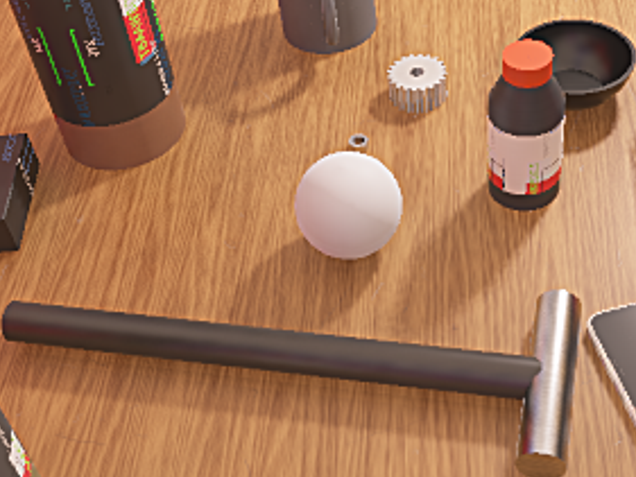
Relative to the camera, the surface at (345,249) sits at a depth of 63.4 cm.
Of the gear @ (417,84) and the ball @ (347,204), the more distant from the viewpoint is the gear.
The depth of the surface at (428,426) is 57.2 cm.
The actual distance between the gear @ (417,84) and the ball @ (347,204) is close to 16.6 cm.
A straight line from the surface at (139,342) to the surface at (539,365) would be 23.0 cm long.
The distance from the camera to the surface at (539,365) comes out to 56.0 cm.
The distance from the camera to the surface at (139,342) comes out to 61.4 cm.
